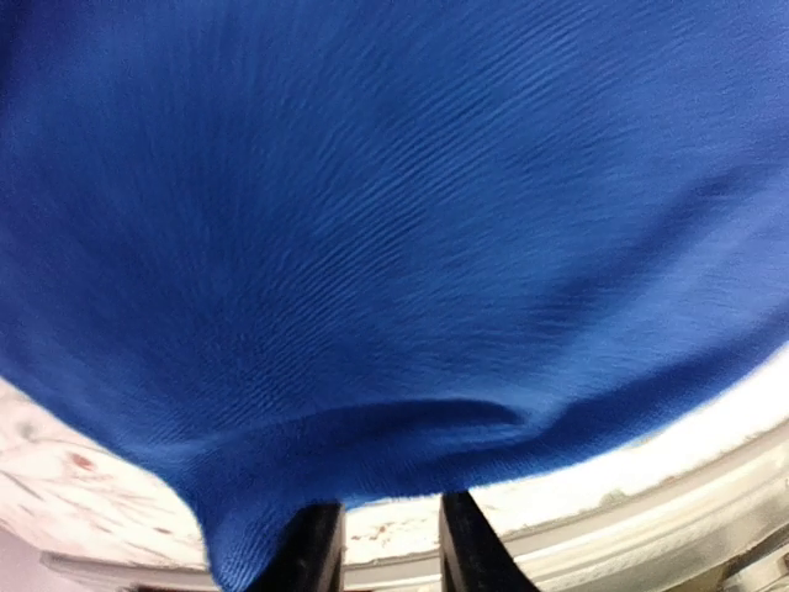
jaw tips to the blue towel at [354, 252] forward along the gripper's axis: 0.9 centimeters.
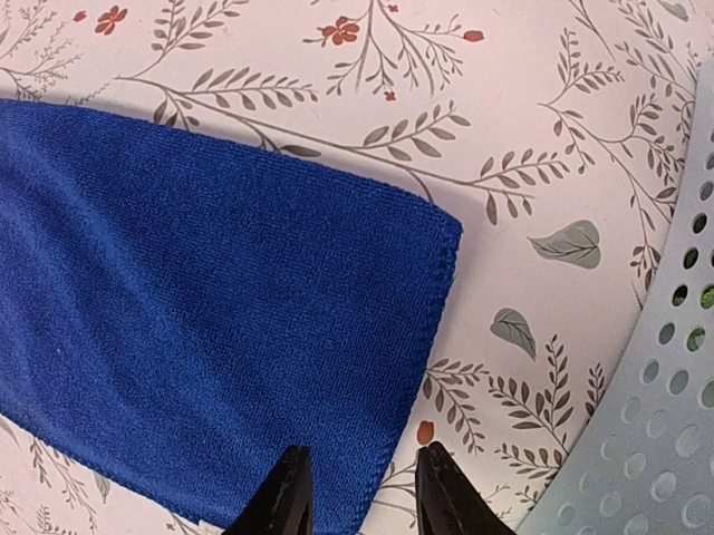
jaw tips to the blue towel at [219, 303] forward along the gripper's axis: 4.1 centimeters.
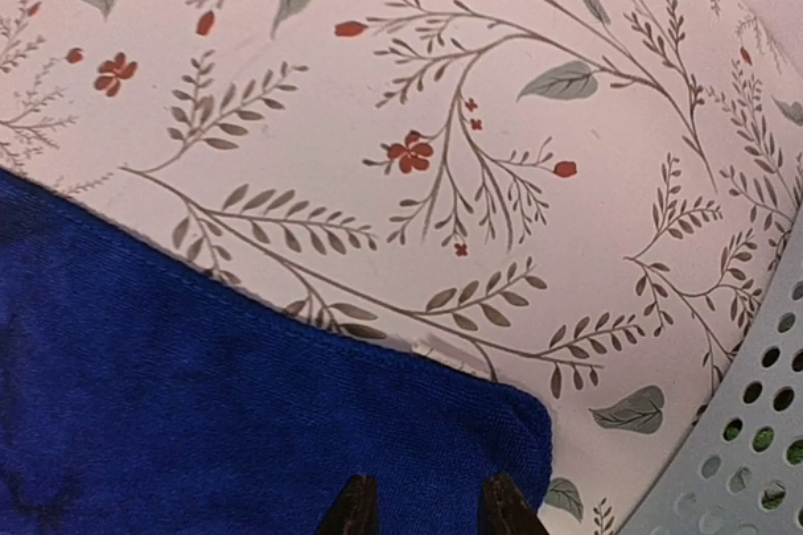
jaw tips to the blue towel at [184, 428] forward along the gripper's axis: 2.4 centimeters.
